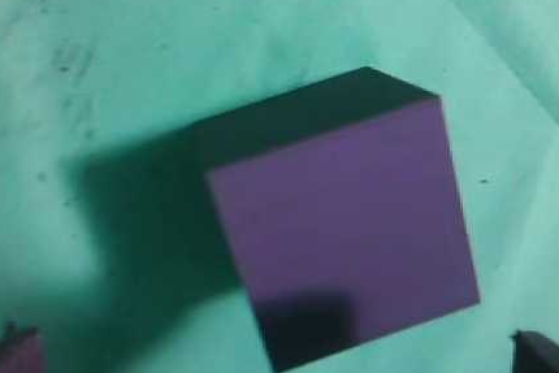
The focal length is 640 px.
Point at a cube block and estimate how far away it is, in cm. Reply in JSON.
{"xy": [345, 225], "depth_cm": 15.7}
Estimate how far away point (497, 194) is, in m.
0.227
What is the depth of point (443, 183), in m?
0.157
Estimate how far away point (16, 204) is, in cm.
19.6
